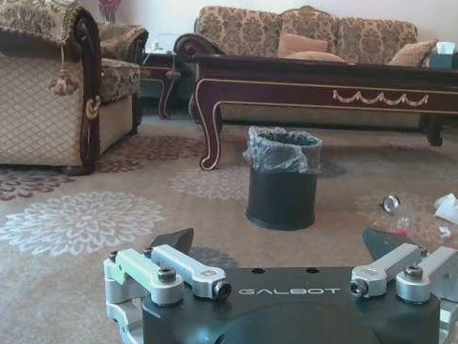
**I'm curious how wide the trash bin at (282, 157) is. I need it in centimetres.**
It measures about 20.0 cm.

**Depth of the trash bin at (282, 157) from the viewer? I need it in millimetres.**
It's roughly 1076 mm from the lens.

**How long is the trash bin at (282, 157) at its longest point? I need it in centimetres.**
Somewhere around 33.0 cm.

